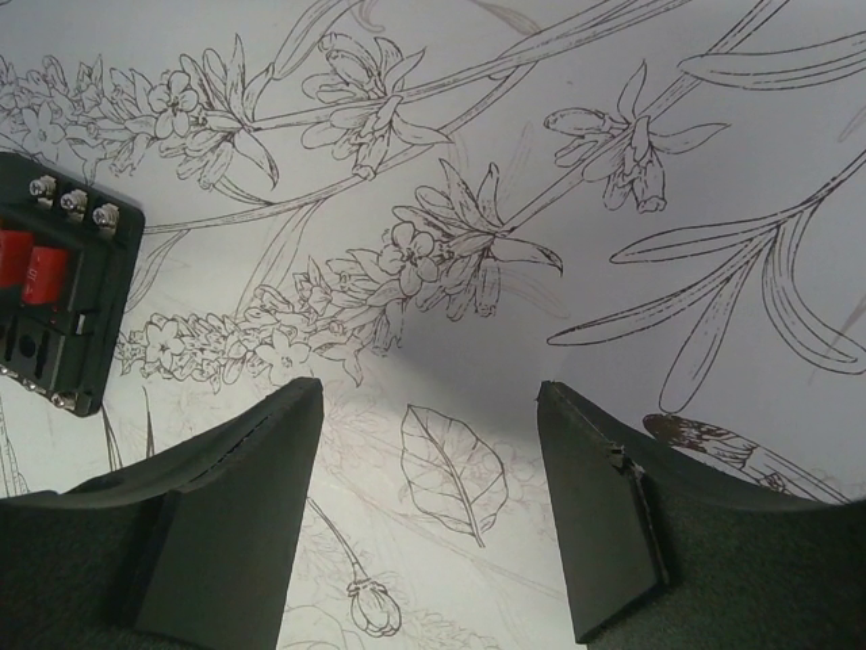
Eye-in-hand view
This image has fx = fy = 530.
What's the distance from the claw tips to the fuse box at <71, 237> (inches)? I'd put it at 5.4 in.
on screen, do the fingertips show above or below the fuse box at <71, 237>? In the image, the fingertips are below the fuse box at <71, 237>.
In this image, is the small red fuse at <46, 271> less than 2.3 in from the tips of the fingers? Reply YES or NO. NO
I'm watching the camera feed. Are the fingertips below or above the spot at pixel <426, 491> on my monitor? The fingertips appear above the spot at pixel <426, 491> in the photo.
